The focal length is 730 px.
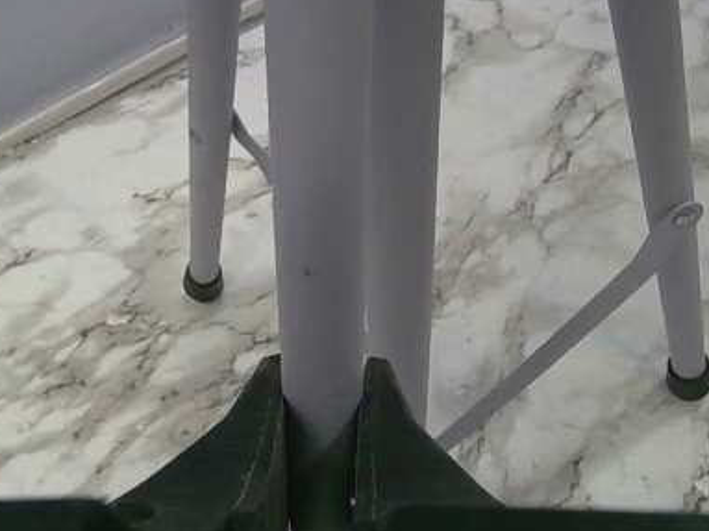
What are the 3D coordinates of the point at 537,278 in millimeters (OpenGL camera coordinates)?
(93, -7, -367)

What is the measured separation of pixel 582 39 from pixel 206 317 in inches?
12.16

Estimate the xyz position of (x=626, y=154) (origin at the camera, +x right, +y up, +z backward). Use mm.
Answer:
(157, 64, -416)

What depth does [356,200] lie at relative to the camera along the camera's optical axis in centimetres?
10.1

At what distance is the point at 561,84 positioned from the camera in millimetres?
457

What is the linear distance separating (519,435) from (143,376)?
6.95 inches

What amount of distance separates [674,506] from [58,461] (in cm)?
26.5

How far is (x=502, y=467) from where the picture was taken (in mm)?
308

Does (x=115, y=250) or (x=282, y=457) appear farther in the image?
(x=115, y=250)

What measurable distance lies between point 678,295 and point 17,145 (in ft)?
1.262

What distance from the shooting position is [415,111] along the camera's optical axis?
0.483ft

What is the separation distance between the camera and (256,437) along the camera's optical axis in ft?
0.328

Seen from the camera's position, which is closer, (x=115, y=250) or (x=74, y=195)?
(x=115, y=250)

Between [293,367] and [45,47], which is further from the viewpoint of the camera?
[45,47]

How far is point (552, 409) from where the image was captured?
0.323 meters

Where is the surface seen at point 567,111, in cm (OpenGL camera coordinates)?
(12.9, 9.3, -44.1)

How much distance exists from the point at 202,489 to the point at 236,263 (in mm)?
305

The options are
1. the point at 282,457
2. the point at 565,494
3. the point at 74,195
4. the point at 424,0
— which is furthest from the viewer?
the point at 74,195

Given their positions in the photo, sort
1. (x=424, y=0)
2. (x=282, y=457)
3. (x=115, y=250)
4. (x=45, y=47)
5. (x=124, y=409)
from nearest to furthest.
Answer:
(x=282, y=457) < (x=424, y=0) < (x=124, y=409) < (x=115, y=250) < (x=45, y=47)

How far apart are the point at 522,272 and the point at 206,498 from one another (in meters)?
0.309

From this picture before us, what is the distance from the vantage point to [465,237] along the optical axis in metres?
0.385

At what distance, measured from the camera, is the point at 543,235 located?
1.258 ft

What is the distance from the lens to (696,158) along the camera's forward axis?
41.1 cm
